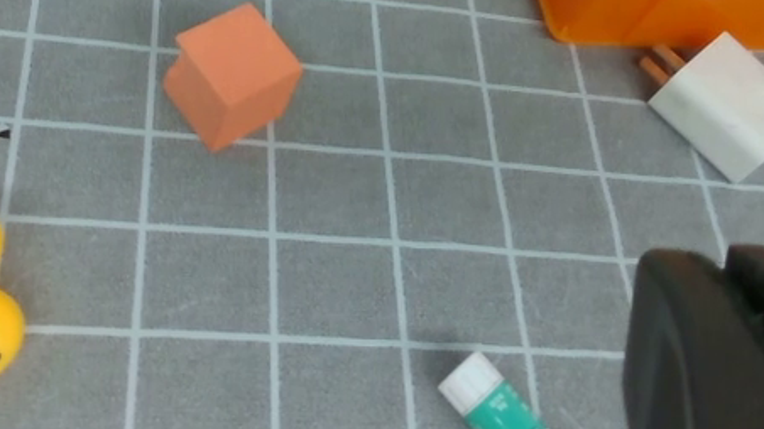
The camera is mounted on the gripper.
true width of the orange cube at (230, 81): 0.049 m.
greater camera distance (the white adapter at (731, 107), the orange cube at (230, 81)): The white adapter.
